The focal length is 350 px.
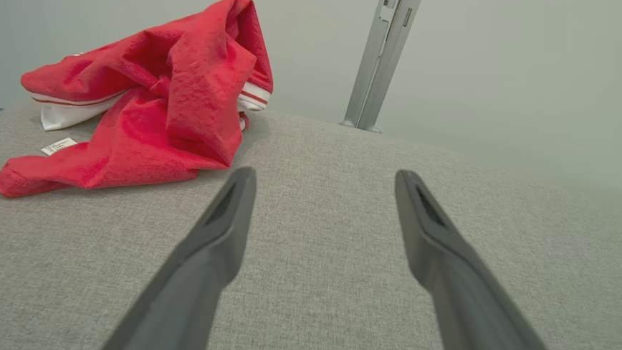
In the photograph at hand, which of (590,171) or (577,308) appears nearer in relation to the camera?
(577,308)

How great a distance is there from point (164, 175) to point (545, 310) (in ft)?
1.032

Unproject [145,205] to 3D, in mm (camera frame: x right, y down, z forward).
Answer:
(-126, 23, 265)

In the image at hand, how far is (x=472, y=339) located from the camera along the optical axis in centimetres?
6.1

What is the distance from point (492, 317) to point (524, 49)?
0.792m

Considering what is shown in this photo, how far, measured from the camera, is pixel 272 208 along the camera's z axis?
0.951ft

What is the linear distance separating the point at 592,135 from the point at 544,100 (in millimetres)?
162

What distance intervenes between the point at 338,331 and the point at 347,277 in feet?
0.133

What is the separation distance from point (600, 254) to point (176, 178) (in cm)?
41.0

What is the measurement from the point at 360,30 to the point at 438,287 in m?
0.686

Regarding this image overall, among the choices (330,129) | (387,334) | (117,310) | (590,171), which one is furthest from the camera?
(590,171)

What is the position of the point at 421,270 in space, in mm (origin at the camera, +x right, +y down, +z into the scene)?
(27, 23, 84)

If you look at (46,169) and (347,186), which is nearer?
(46,169)

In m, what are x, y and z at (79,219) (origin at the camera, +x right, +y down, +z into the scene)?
(-0.162, 0.031, 0.244)

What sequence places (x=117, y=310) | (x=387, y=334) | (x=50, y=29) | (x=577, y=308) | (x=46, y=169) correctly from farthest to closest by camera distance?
(x=50, y=29) > (x=577, y=308) > (x=46, y=169) > (x=387, y=334) > (x=117, y=310)

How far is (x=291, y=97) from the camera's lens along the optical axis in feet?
2.518

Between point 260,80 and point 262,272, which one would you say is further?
point 260,80

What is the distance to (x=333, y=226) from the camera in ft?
0.943

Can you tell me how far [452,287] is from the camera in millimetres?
70

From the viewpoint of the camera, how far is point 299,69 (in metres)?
0.732

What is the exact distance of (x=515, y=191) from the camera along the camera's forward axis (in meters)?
0.412

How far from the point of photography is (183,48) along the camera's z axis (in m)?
0.257

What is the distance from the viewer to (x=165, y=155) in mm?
275
